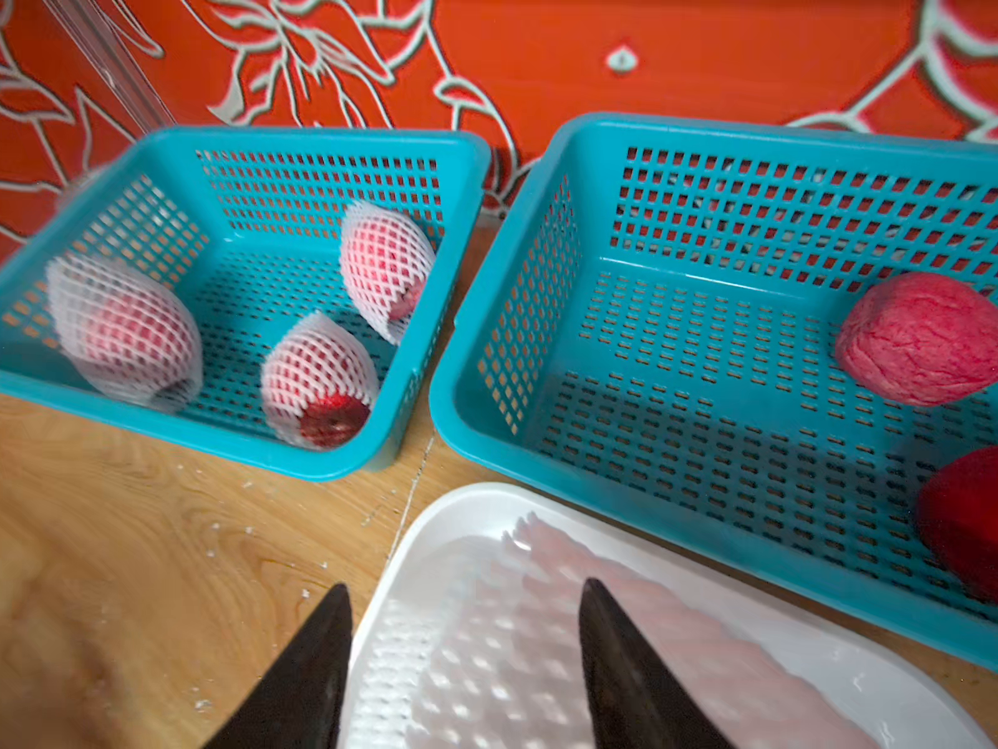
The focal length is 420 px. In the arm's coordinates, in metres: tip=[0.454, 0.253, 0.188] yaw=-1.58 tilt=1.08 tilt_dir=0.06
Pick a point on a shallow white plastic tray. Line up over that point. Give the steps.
Shallow white plastic tray: pixel (877, 690)
Spot straight below the gripper: (508, 649)
Gap right in the image ≈ 0.153 m
Gap up in the image ≈ -0.015 m
Image right, in the arm's axes = (cos(yaw), sin(yaw)) = (cos(-1.58), sin(-1.58)) = (-0.009, -1.000)
Image up, in the arm's axes = (-sin(yaw), cos(yaw)) = (1.000, -0.009)
Move = gap right × image right + gap up × image up = 0.153 × (-0.009, -1.000) + (-0.015) × (1.000, -0.009) = (-0.016, -0.153) m
Target = tip + move = (0.454, 0.253) + (-0.016, -0.153) = (0.438, 0.100) m
Distance to move = √((-0.016)² + (-0.153)²) = 0.154 m
Lined up to begin with (within 0.02 m)? 0.154 ≥ 0.02, so no
